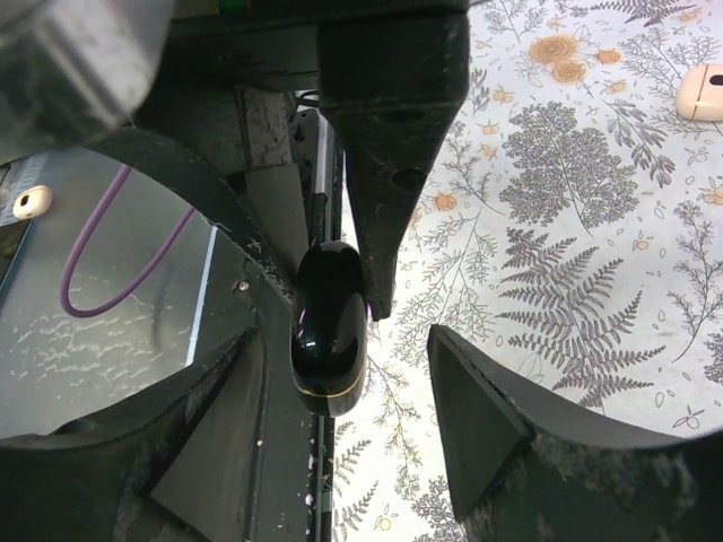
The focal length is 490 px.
In camera coordinates, point <684, 252> has a depth of 35.7 centimetres.
The camera sees point <467, 306> at a depth of 38.7 centimetres.
The scene depth at point <211, 412> is 9.4 centimetres.
The camera sees point <678, 34> at a depth of 46.7 centimetres.
When point <146, 429> and point <384, 219> are compared by distance to the camera, the closer is point <146, 429>.
Along the camera's viewing axis, point <177, 165> is 10.6 centimetres out.
